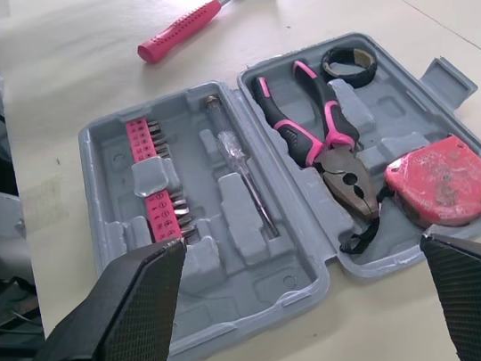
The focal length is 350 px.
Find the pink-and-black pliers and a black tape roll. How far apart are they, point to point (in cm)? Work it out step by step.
Pink-and-black pliers: at (345, 174), depth ≈ 22.6 cm
Black tape roll: at (359, 57), depth ≈ 29.6 cm
Difference in the image plane ≈ 11.1 cm
Depth difference = 29.6 − 22.6 = 7.0 cm
Total distance = √(difference in the image plane² + depth difference²) = √(11.1² + 7.0²) = 13.1 cm
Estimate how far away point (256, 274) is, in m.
0.206
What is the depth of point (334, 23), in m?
0.355
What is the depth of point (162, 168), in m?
0.242
